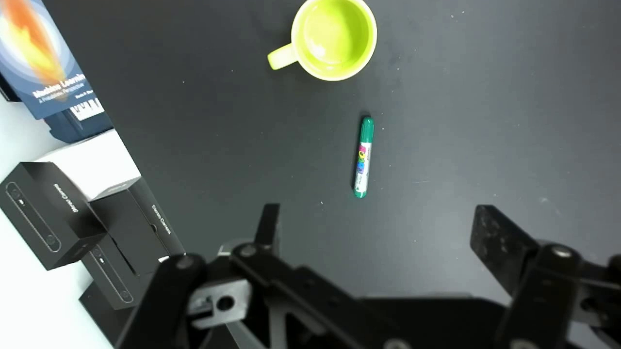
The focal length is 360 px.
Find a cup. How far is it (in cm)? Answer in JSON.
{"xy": [331, 46], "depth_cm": 44.7}
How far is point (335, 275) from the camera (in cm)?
61.7
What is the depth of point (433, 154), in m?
0.510
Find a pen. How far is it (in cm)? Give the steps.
Position in the image: (361, 183)
Edges: (359, 197), (368, 117)
Size in pixels = sqrt((368 - 359)^2 + (197 - 117)^2) = 81 px
True size: about 11.9 cm
Distance = focal length * true size / size in pixels = 360 * 11.9 / 81 = 52.9 cm
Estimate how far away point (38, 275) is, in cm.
79.2
